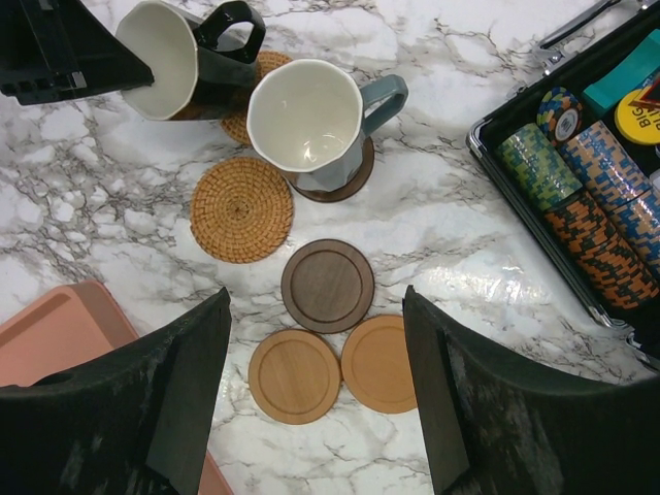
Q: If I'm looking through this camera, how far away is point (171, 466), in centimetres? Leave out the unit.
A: 9.6
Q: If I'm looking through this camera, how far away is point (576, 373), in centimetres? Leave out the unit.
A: 35.6
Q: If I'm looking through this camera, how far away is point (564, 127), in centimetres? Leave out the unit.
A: 34.7
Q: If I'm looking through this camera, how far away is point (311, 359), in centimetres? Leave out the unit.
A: 38.3
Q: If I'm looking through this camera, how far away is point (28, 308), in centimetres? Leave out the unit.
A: 39.4
